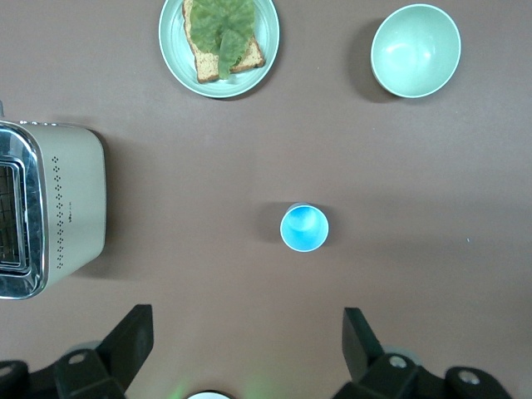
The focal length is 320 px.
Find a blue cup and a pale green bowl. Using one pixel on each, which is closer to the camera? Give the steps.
Blue cup: at (303, 224), depth ≈ 58.9 cm
Pale green bowl: at (416, 47), depth ≈ 52.8 cm
Depths: 52.8 < 58.9
Closer to the camera: pale green bowl
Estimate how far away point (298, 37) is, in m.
0.54
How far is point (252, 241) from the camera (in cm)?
61.2
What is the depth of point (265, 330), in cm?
64.6
